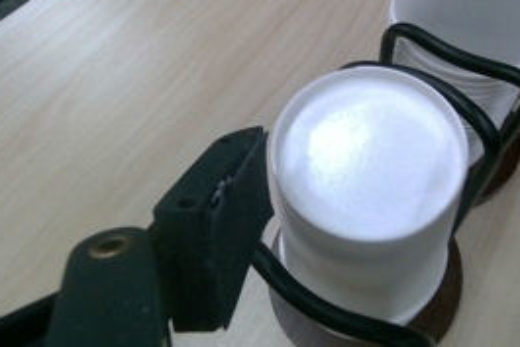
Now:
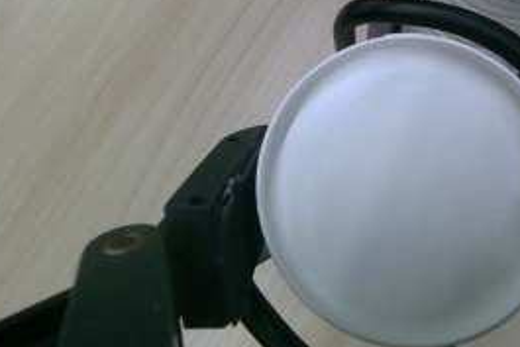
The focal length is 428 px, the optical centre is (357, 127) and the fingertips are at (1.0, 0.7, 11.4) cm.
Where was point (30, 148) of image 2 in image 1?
[64, 206]
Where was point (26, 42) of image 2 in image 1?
[79, 124]
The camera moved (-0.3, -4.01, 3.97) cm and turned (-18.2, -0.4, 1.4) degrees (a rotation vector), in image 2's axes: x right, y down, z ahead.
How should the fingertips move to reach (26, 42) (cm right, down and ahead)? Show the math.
In image 1: (79, 124)
Lens distortion: small
Without the rotation = (79, 124) rotated by (18.2, 0.4, -1.4) degrees = (67, -9)
Parallax in y = -9 - 42 = -51 px
Pixels from centre = -9 - 127 = -136 px
Depth = (focal length * move down - pixels from centre * move ahead) / parallax = (428 * (-4.01) - (-136) * 3.97) / (-51) = (-1716.28 - (-539.92)) / (-51) = -1176.36 / (-51) = 23.1 cm
Right of the camera ~ -18.1 cm
Down from the camera ~ -4.7 cm
From the fingertips = (right, down, depth) - fingertips = (-18.1, -4.7, 23.1) - (1.0, 0.7, 11.4) = (-19.1, -5.4, 11.7) cm
Would closing now pinch that exact spot? no
